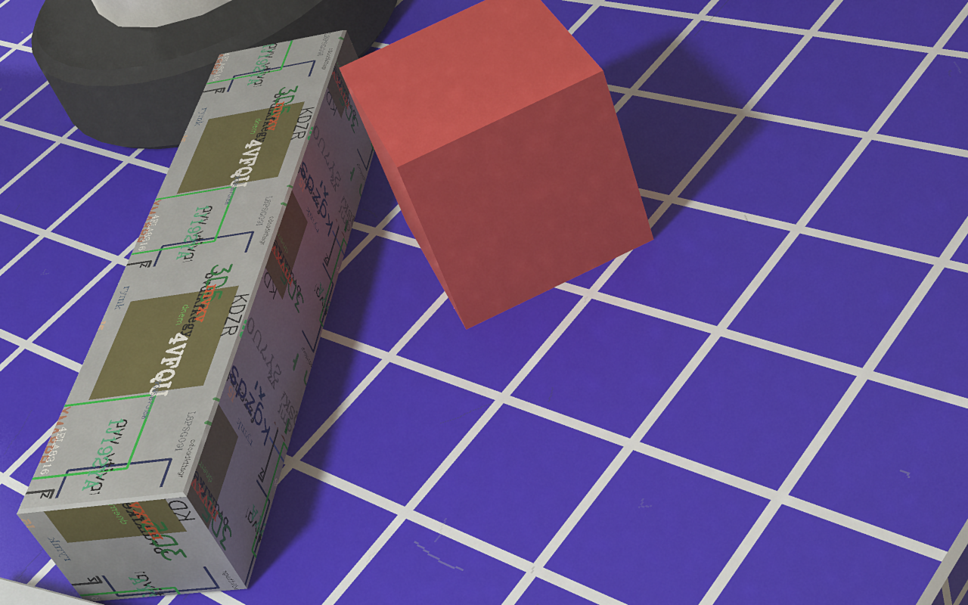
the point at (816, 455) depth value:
35.2 centimeters
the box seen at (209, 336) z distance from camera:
39.1 centimeters
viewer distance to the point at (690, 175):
44.1 centimeters
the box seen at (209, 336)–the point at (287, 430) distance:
3.5 centimeters
